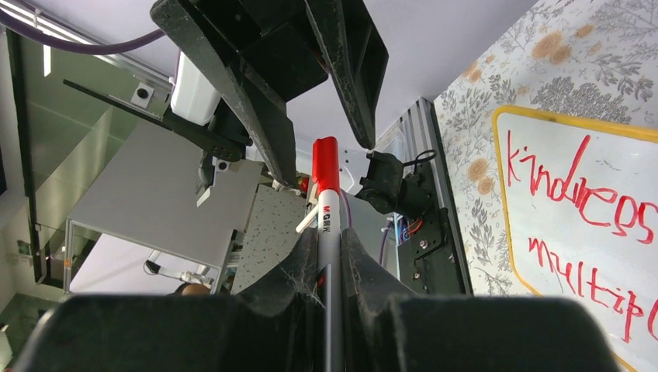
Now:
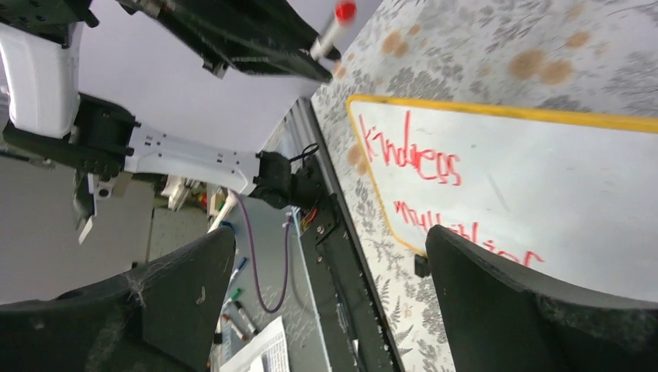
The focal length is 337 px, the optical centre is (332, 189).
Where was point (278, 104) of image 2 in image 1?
[396, 103]
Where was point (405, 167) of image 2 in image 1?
[560, 201]
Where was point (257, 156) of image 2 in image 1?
[368, 157]
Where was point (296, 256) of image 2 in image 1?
[390, 265]
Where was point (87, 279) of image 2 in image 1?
[197, 236]
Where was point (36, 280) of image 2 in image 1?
[161, 228]
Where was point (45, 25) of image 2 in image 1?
moved
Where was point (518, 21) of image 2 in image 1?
out of view
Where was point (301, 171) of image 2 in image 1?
[411, 177]
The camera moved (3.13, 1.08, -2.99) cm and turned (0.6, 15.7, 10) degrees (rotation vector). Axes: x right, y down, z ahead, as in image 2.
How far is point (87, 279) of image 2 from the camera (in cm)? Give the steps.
Same point in image 1: (197, 236)
Lens distortion: small
Corrected for the turn = (197, 236) rotated by (-0.6, -15.7, -10) degrees = (87, 283)
Disparity in y = 283 - 279 = 4 px, too small to triangulate
Depth ≈ 205.2 cm
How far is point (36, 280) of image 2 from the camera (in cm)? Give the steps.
Same point in image 1: (161, 228)
Lens distortion: small
Corrected for the turn = (161, 228) rotated by (-0.6, -15.7, -10) degrees = (35, 284)
Disparity in y = 284 - 280 = 4 px, too small to triangulate
Depth ≈ 190.0 cm
